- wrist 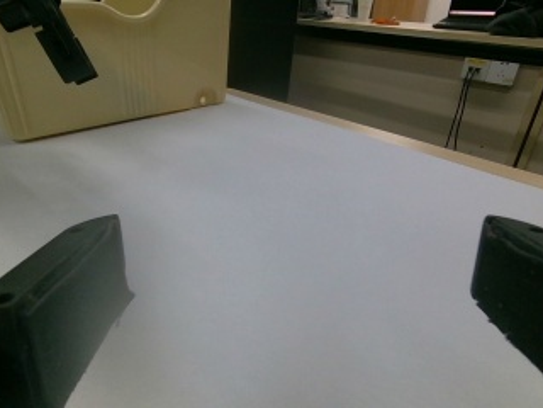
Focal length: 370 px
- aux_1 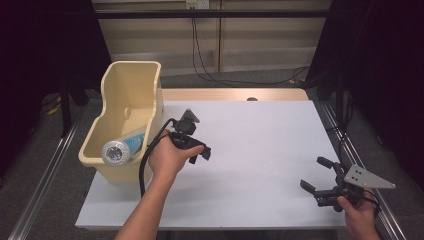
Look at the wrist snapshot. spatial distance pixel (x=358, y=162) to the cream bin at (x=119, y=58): 13.0 in.
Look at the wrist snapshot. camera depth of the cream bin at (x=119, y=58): 18.6 in.
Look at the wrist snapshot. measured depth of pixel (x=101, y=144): 17.6 in.
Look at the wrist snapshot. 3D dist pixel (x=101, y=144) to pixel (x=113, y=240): 16.4 in.
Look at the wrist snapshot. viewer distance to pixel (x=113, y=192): 13.4 in.
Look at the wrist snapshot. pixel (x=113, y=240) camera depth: 3.1 in.
